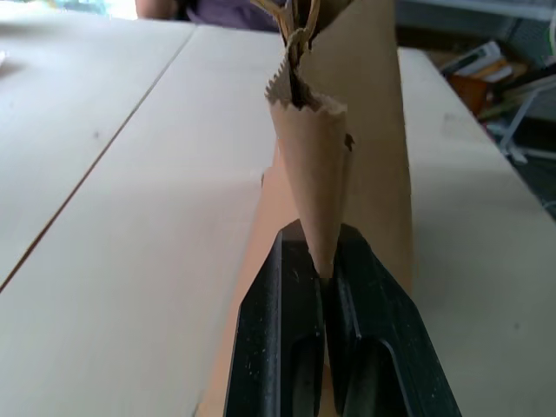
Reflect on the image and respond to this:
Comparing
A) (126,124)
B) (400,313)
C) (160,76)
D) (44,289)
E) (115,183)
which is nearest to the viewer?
(400,313)

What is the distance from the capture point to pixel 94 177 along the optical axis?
0.259 meters

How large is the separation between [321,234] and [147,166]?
24.3 cm

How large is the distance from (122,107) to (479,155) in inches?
14.23

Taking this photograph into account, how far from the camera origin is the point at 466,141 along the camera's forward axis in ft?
1.177

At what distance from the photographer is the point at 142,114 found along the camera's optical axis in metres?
0.335

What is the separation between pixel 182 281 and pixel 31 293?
3.14 inches

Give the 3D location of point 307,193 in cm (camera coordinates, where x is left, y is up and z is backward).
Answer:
(-0.5, 0.3, -6.1)

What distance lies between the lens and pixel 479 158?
0.335 metres

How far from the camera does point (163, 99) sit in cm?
36.2

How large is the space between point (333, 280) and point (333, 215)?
0.014m

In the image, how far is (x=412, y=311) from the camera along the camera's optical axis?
0.063 metres

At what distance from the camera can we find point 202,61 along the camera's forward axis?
0.457 m

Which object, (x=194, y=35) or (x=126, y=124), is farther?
(x=194, y=35)

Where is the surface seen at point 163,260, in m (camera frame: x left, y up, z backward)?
(0.070, -0.031, -0.210)

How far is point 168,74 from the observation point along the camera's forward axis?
1.357 feet

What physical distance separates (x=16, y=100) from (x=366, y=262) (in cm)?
39.2

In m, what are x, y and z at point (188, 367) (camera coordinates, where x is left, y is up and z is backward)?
(0.043, -0.076, -0.164)

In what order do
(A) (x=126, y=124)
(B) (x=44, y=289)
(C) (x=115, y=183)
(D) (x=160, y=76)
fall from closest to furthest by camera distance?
(B) (x=44, y=289)
(C) (x=115, y=183)
(A) (x=126, y=124)
(D) (x=160, y=76)

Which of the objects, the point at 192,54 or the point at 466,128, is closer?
the point at 466,128

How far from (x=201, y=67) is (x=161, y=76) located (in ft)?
0.190

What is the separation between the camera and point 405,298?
0.064 meters

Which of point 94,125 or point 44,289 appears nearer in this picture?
point 44,289
